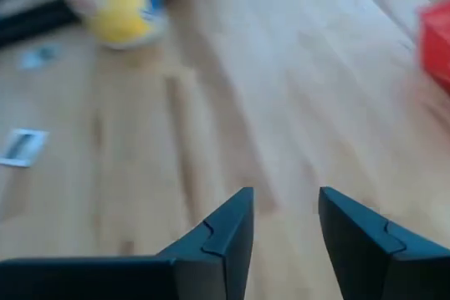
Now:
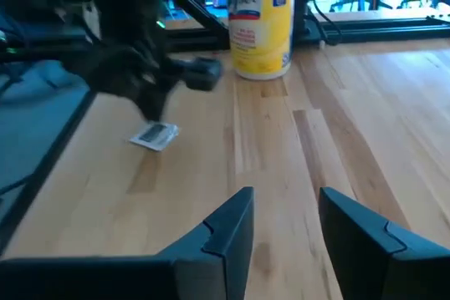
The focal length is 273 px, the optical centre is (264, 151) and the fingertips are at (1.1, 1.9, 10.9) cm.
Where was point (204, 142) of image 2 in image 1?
[72, 143]
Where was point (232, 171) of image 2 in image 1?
[101, 171]
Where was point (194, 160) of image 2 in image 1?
[62, 168]
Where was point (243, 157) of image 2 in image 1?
[112, 150]
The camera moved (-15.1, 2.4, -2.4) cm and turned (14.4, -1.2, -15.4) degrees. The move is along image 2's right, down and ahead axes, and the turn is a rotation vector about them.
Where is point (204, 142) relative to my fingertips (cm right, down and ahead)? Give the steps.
Same point in image 1: (72, 143)
Lens distortion: small
With the camera's turn undone = (72, 143) rotated by (-14.4, 1.2, 15.4) degrees = (80, 161)
Disparity in x = 80 - 204 = -124 px
Pixels from centre = 80 - 264 = -184 px
Depth = (focal length · move right - pixels from centre · move ahead) / disparity = (273 · (-15.1) - (-184) · (-2.4)) / (-124) = (-4122.3 - 441.6) / (-124) = -4563.9 / (-124) = 36.8 cm
Right of the camera = (x - centre x) · depth / focal length = (204 - 264) · 36.8 / 273 = -8.1 cm
Down from the camera = (y - centre y) · depth / focal length = (142 - 151) · 36.8 / 273 = -1.2 cm
Offset = (right, down, depth) - fingertips = (-8.1, -1.2, 36.8) - (1.1, 1.9, 10.9) = (-9.2, -3.1, 25.9) cm
Between the fingers? no
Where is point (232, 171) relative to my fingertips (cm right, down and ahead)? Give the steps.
Same point in image 1: (101, 171)
Lens distortion: small
With the camera's turn undone = (101, 171) rotated by (-14.4, 1.2, 15.4) degrees = (95, 196)
Disparity in x = 95 - 232 = -137 px
Pixels from centre = 95 - 264 = -169 px
Depth = (focal length · move right - pixels from centre · move ahead) / disparity = (273 · (-15.1) - (-169) · (-2.4)) / (-137) = (-4122.3 - 405.6) / (-137) = -4527.9 / (-137) = 33.1 cm
Right of the camera = (x - centre x) · depth / focal length = (232 - 264) · 33.1 / 273 = -3.9 cm
Down from the camera = (y - centre y) · depth / focal length = (171 - 151) · 33.1 / 273 = 2.4 cm
Offset = (right, down, depth) - fingertips = (-3.9, 2.4, 33.1) - (1.1, 1.9, 10.9) = (-5.0, 0.5, 22.2) cm
Between the fingers? no
